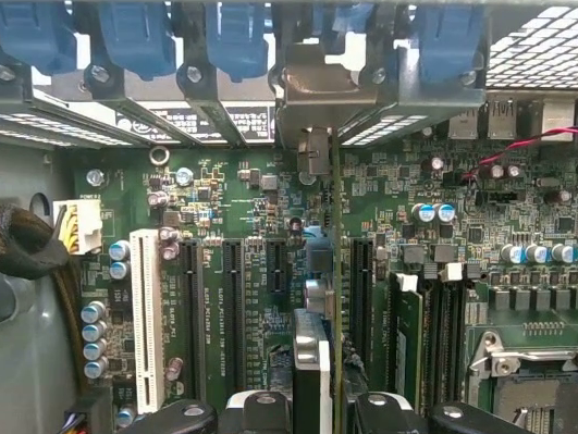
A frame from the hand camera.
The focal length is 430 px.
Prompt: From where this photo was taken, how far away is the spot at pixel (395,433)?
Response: 4in.

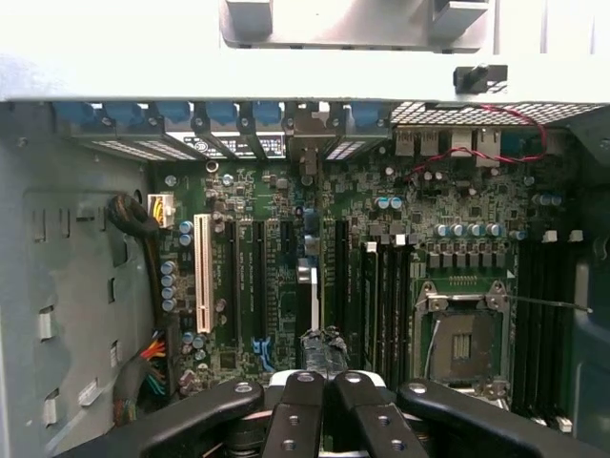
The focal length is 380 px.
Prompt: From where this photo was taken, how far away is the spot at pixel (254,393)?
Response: 4in.

